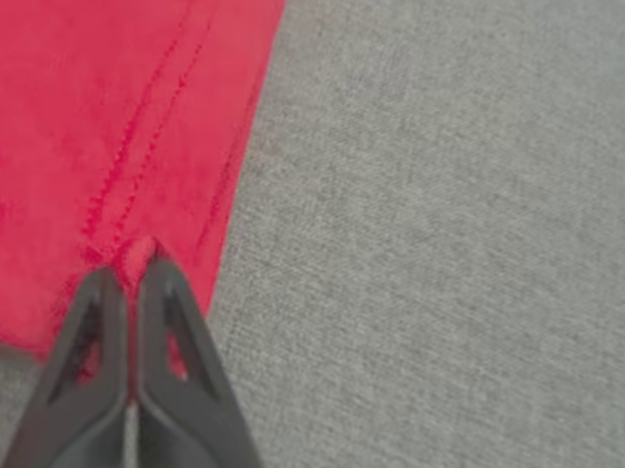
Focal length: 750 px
<question>Please tell me the depth of pixel (55, 32) as seen from the camera.</question>
<answer>5.5 in</answer>
<question>Which of these two is further from the camera: pixel (502, 108), pixel (348, 330)?</question>
<answer>Pixel (502, 108)</answer>
<question>How far from the camera would you say pixel (388, 400) is?</question>
<answer>6.2 in</answer>
<question>the depth at pixel (622, 190)?</question>
<answer>8.4 in</answer>
<question>Let me know the depth of pixel (446, 88).</question>
<answer>7.8 in</answer>
